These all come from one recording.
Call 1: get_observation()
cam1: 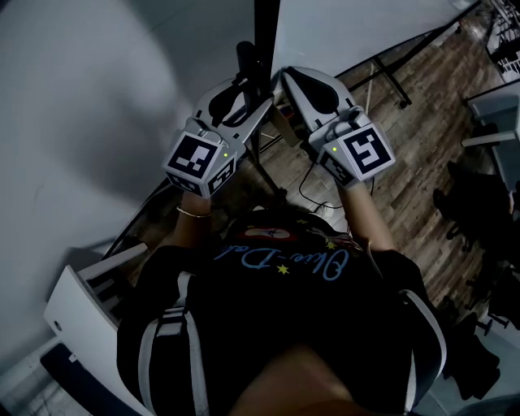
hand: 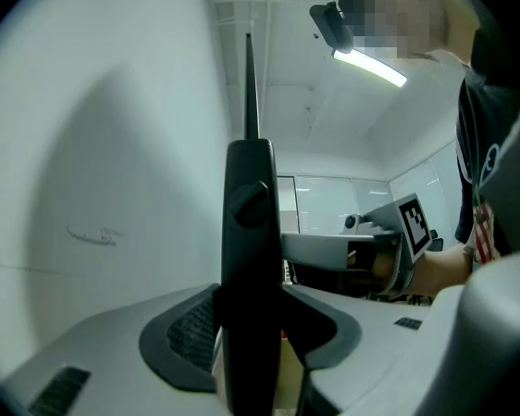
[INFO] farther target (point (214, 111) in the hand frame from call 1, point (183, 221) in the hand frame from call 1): point (214, 111) in the hand frame from call 1
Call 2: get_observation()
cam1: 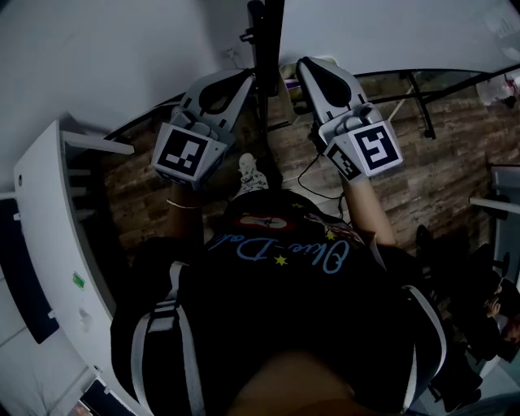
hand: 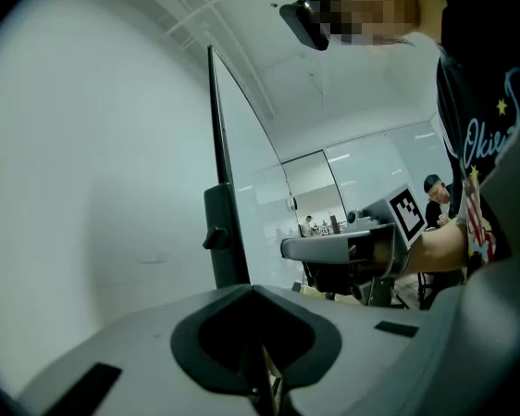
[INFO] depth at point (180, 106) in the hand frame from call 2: 0.78 m
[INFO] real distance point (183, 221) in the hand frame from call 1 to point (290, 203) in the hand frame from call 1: 2.00 m
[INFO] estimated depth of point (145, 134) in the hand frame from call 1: 0.31 m
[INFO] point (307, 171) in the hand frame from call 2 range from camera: 2.26 m
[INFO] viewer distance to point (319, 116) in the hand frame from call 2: 2.19 m
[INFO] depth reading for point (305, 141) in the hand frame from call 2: 2.26 m
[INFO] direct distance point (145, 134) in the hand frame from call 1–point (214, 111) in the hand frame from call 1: 1.06 m
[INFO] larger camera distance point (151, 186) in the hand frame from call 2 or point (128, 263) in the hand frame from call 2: point (151, 186) in the hand frame from call 2
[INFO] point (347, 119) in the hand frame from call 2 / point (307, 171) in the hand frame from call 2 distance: 1.20 m
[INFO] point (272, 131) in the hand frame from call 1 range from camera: 2.62 m
